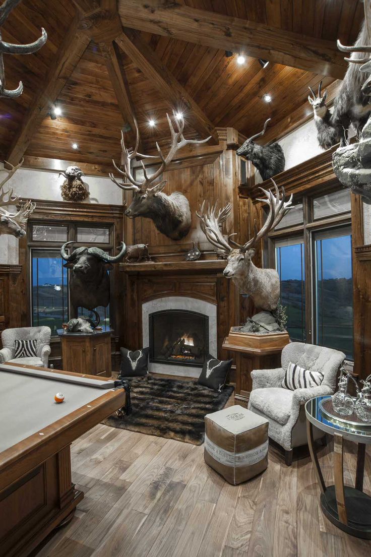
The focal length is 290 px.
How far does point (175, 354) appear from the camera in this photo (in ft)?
16.2

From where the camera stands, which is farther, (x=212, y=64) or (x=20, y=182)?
(x=20, y=182)

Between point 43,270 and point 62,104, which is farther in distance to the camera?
point 43,270

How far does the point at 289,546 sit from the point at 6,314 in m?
4.69

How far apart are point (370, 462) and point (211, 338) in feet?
8.03

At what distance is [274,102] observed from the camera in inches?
153

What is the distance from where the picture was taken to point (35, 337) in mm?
4480

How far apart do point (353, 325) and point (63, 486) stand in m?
3.07

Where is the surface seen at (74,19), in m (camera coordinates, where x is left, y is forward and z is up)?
(1.20, 3.09, 2.80)

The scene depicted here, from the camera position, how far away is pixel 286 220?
415 centimetres

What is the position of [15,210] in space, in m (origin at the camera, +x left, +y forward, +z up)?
(2.89, 4.86, 1.15)

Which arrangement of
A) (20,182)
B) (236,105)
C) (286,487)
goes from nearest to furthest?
(286,487)
(236,105)
(20,182)

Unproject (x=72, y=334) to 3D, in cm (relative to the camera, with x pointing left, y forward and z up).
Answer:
(166, 420, -83)

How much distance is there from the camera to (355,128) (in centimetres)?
240

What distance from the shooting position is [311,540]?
1.74 m

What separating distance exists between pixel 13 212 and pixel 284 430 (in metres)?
5.07

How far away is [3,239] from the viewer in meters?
4.68

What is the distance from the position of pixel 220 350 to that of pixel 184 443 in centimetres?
180

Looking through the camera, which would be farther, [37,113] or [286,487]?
[37,113]

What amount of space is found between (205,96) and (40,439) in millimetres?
4401

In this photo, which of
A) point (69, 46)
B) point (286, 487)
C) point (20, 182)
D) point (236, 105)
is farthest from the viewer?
point (20, 182)

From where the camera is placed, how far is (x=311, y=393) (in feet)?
7.83

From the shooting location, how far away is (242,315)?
4.33 metres
